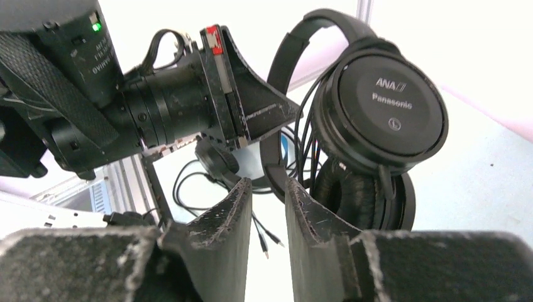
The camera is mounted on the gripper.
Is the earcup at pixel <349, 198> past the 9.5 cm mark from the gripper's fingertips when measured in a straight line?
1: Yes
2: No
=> 2
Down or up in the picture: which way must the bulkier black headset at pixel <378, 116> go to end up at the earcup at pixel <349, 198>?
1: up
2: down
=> 2
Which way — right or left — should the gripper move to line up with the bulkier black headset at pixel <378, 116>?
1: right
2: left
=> 1
